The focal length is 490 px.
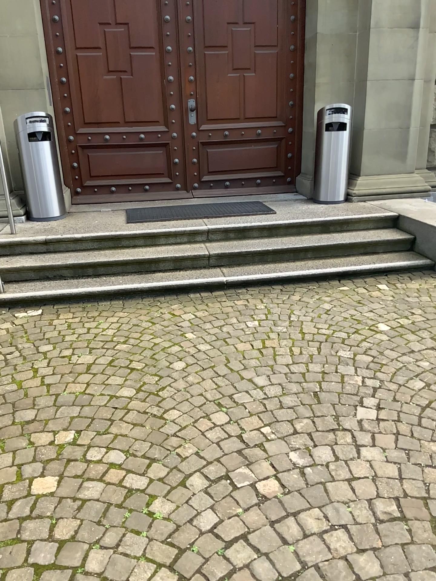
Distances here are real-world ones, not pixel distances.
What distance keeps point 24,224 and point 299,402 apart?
10.7 feet

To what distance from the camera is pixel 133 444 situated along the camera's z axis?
7.18ft

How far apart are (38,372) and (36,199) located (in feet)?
8.30

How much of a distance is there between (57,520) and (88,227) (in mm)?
3128

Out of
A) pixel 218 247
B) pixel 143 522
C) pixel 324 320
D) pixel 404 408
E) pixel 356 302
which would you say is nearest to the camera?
pixel 143 522

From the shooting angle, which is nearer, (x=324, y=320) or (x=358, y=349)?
(x=358, y=349)

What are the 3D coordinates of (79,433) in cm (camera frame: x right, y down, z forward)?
(-64, 70, 227)

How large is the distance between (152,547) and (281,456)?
681mm

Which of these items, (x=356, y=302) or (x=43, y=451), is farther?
(x=356, y=302)

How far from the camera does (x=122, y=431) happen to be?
2281 mm

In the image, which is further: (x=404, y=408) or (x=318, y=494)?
(x=404, y=408)

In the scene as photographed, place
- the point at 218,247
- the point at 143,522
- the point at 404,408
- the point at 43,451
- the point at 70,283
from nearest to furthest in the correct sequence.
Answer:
the point at 143,522, the point at 43,451, the point at 404,408, the point at 70,283, the point at 218,247

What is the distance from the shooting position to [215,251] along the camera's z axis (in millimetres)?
4340

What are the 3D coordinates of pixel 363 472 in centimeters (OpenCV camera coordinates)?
(60, 77, 198)

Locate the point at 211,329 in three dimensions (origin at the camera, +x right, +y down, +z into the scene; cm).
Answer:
(-4, 31, 331)

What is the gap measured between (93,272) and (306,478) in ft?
8.87

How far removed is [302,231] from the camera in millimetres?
4652

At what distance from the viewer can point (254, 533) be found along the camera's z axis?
5.67ft

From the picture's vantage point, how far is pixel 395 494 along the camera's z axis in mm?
1863

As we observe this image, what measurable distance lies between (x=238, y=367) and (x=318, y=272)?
5.17 ft

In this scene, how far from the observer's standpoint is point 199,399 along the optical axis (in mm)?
2516

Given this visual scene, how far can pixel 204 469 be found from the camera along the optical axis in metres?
2.03

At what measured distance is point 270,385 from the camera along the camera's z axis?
2.62m
